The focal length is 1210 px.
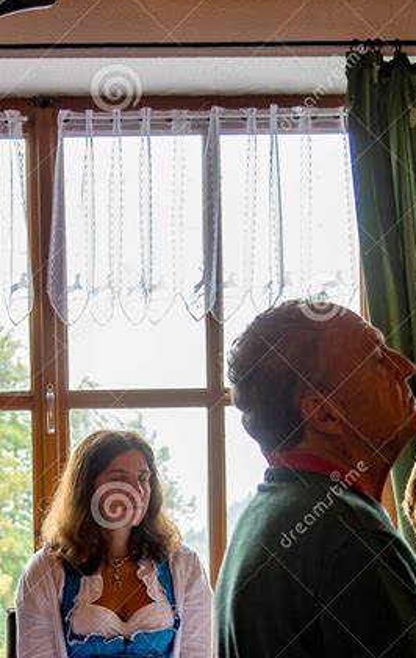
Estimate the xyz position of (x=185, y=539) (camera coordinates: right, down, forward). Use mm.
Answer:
(-78, 721, 4115)

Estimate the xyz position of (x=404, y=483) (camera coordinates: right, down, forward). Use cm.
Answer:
(61, 48, 372)

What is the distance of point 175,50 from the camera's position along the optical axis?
3.87m

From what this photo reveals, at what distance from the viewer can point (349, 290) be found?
161 inches

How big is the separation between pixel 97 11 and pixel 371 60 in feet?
2.87

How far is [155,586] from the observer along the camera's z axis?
108 inches

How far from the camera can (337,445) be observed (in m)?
1.52

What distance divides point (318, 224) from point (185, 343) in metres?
0.61

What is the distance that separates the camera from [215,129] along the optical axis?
164 inches

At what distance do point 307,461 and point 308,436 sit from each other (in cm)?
4

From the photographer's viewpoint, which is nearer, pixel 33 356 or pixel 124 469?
pixel 124 469

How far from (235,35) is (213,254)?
2.33 feet

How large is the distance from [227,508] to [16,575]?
2.49 feet

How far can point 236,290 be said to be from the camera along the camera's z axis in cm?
411

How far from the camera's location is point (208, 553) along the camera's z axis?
4138mm

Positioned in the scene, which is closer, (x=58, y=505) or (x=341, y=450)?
(x=341, y=450)

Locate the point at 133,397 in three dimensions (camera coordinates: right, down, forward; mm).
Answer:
(-257, 235, 4180)

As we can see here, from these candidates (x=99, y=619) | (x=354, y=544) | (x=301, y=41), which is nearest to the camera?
(x=354, y=544)

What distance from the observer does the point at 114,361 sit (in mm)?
4182

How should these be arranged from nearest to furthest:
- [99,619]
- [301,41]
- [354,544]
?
[354,544] → [99,619] → [301,41]

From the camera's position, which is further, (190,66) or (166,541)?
(190,66)

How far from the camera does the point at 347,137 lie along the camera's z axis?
4019 mm

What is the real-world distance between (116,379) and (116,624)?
163 centimetres
